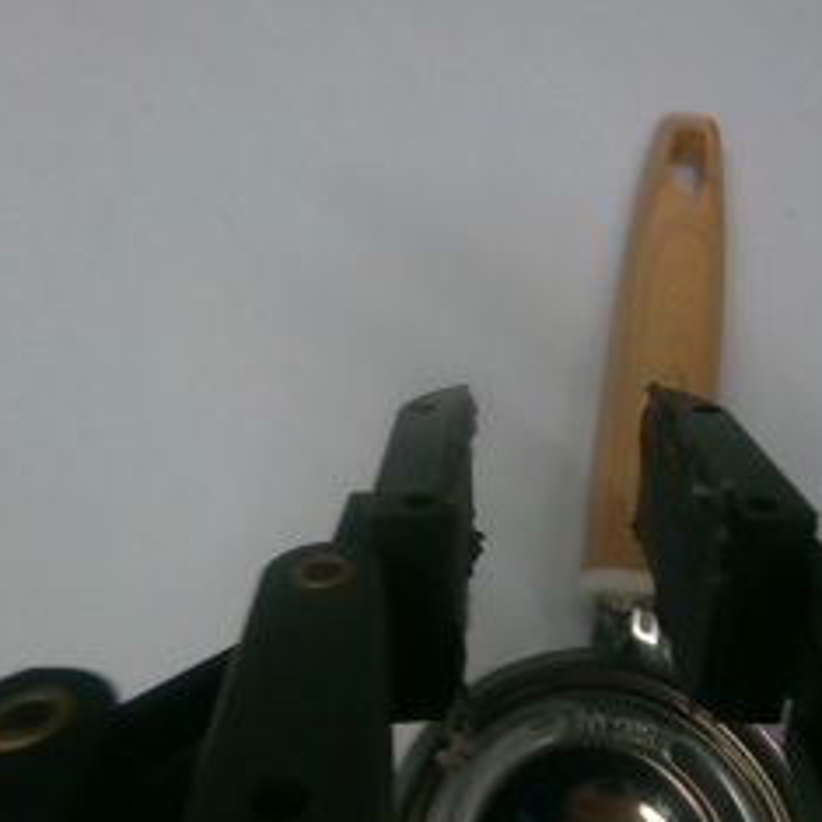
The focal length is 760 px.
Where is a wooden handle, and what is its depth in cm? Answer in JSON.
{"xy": [669, 288], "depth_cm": 16.1}
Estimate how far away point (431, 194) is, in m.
0.195
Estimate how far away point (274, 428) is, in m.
0.170
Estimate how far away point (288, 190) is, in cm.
19.7
